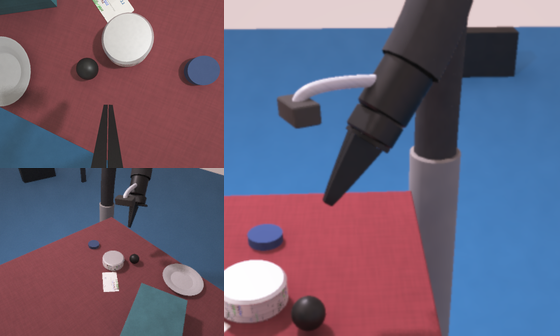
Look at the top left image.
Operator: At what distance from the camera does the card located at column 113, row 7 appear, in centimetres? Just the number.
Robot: 22.5
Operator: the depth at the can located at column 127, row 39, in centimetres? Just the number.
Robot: 18.8
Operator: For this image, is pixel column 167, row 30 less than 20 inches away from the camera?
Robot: yes
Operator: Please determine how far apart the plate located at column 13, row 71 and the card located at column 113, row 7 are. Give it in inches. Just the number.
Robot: 9.7
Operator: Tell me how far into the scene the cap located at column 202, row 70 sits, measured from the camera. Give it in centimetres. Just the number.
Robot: 19.3
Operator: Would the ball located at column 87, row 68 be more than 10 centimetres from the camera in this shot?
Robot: yes
